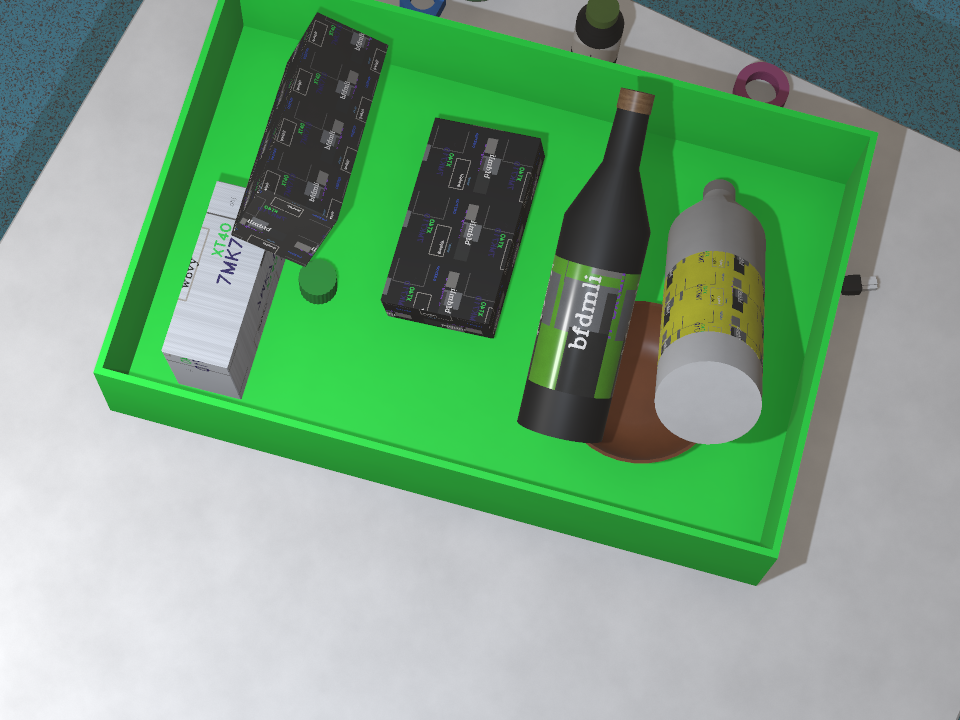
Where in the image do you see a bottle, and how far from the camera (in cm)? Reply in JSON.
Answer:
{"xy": [592, 289], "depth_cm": 193.2}

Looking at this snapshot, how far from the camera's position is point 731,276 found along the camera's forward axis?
1946 mm

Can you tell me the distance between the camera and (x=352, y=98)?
2001 millimetres

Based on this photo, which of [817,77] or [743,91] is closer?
[743,91]

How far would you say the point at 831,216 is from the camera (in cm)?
213.1

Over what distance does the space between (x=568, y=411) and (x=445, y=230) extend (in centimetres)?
22.5

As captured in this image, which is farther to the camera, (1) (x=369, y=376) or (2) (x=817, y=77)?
(2) (x=817, y=77)

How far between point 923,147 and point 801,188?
0.126 m

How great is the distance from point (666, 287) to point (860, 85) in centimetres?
124.3

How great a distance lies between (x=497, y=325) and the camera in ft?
6.856

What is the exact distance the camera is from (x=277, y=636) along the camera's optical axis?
2004 mm

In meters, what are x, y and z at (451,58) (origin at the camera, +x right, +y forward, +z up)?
(-0.026, 2.110, 0.279)

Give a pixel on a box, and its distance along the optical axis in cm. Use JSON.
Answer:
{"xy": [463, 227], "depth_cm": 206.4}

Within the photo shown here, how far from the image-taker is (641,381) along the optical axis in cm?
207.5

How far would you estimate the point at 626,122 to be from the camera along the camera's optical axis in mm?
1933

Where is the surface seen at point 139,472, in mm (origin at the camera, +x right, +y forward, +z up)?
(-304, 2042, -101)

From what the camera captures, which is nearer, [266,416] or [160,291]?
[266,416]

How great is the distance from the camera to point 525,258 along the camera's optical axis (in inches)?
83.04

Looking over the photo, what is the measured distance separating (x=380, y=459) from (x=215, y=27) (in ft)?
1.371
